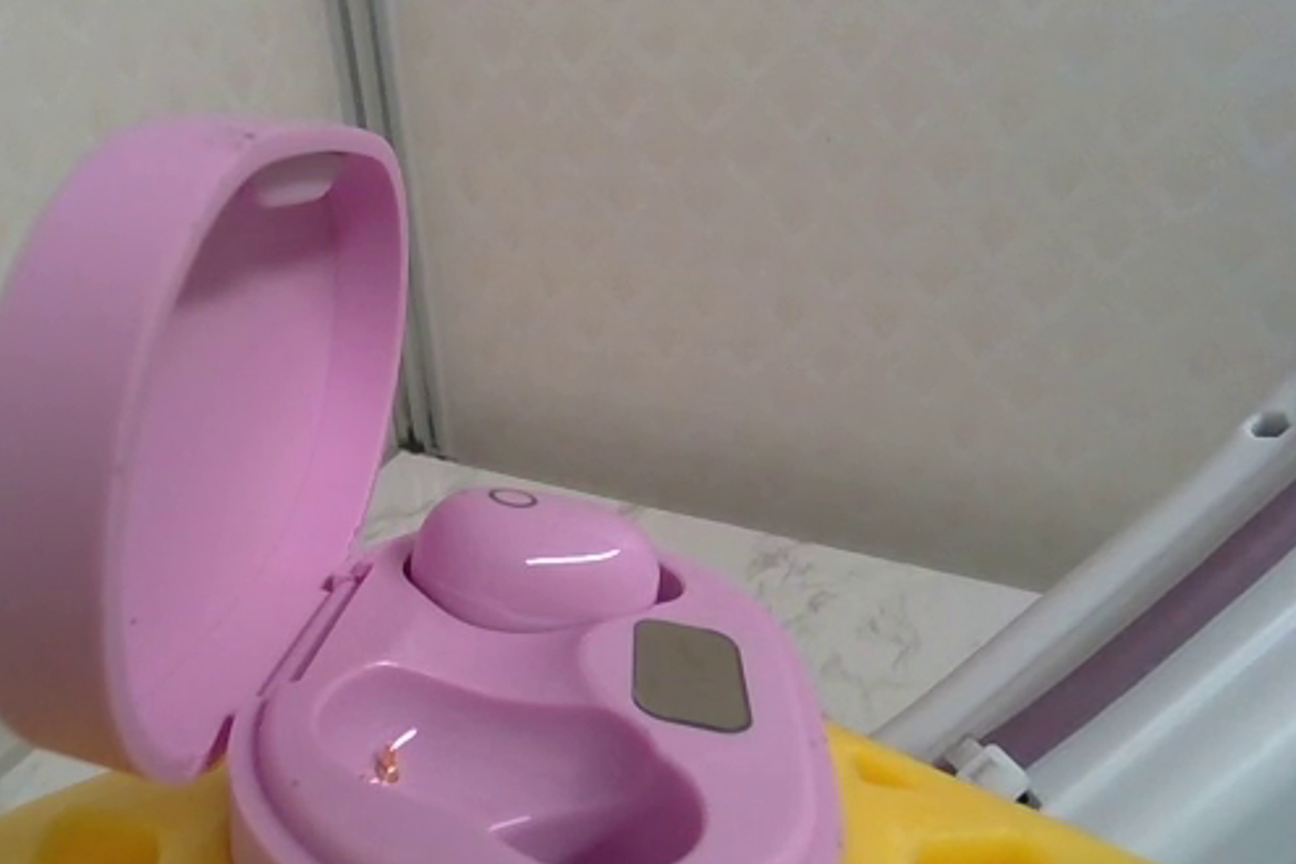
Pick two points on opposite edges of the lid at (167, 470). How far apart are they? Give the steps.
Physical size ≈ 3.5 cm
Edge pixels: (109, 762), (237, 120)
Size in the image = √((237 − 109)² + (762 − 120)²) = 655 px
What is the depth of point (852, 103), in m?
0.67
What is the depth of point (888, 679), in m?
0.63
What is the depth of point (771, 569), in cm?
73.5
